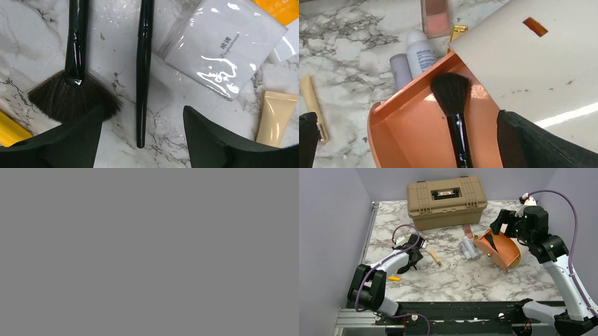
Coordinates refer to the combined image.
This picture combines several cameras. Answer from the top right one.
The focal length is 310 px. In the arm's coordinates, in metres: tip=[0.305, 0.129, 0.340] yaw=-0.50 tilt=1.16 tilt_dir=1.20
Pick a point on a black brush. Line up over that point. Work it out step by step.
Black brush: pixel (463, 140)
Where the gripper would land: (461, 140)
Gap right in the image ≈ 0.001 m
Gap up in the image ≈ 0.000 m
Image right, in the arm's axes = (cos(yaw), sin(yaw)) = (cos(-0.50), sin(-0.50)) = (0.878, -0.479)
Image up, in the arm's axes = (-sin(yaw), cos(yaw)) = (0.479, 0.878)
Move = gap right * image right + gap up * image up = 0.001 * (0.878, -0.479) + 0.000 * (0.479, 0.878) = (0.001, 0.000) m
New position = tip + move = (0.305, 0.129) + (0.001, 0.000) = (0.306, 0.129) m
Length of the move = sqrt(0.001^2 + 0.000^2) = 0.001 m
Lined up already (within 0.02 m)? 0.001 < 0.02, so yes
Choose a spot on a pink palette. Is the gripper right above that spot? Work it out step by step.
Pink palette: pixel (436, 5)
Where the gripper would land: (461, 140)
Gap right in the image ≈ -0.061 m
Gap up in the image ≈ 0.233 m
Image right, in the arm's axes = (cos(yaw), sin(yaw)) = (cos(-0.50), sin(-0.50)) = (0.878, -0.479)
Image up, in the arm's axes = (-sin(yaw), cos(yaw)) = (0.479, 0.878)
Move = gap right * image right + gap up * image up = -0.061 * (0.878, -0.479) + 0.233 * (0.479, 0.878) = (0.058, 0.234) m
New position = tip + move = (0.305, 0.129) + (0.058, 0.234) = (0.363, 0.363) m
Length of the move = sqrt(0.058^2 + 0.234^2) = 0.241 m
Lined up (within 0.02 m)? 0.241 >= 0.02, so no
